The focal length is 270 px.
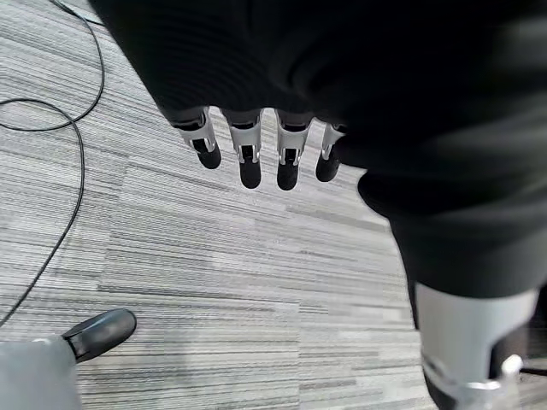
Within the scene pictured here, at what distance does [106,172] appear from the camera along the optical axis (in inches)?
22.02

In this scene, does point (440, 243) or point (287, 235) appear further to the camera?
point (287, 235)

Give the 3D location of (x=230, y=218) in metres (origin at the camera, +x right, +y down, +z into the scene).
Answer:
(-0.119, -0.005, 0.647)

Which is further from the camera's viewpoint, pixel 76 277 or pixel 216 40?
pixel 76 277

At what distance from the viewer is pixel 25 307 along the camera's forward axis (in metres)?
0.47

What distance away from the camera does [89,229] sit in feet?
1.73

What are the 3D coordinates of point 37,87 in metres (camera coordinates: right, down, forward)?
(-0.499, -0.274, 0.548)

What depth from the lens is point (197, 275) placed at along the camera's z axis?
58.8cm

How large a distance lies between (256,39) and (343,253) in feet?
2.44

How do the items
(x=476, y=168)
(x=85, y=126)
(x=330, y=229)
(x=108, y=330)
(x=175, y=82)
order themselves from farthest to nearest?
(x=330, y=229), (x=85, y=126), (x=108, y=330), (x=175, y=82), (x=476, y=168)

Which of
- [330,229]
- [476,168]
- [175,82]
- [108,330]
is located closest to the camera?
[476,168]

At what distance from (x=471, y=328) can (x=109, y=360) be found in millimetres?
602

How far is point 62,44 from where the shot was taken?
58.3cm

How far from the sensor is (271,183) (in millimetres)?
717

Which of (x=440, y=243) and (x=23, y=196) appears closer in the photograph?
(x=440, y=243)

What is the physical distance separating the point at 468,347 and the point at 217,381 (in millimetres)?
601

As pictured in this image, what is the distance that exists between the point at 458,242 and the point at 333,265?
27.58 inches

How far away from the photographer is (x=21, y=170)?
509 millimetres

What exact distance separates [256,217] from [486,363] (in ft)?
2.02

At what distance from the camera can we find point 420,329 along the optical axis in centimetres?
9.0

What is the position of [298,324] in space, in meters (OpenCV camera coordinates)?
(0.048, 0.258, 0.665)

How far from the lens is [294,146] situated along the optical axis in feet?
0.48

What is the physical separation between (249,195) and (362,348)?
51.5cm
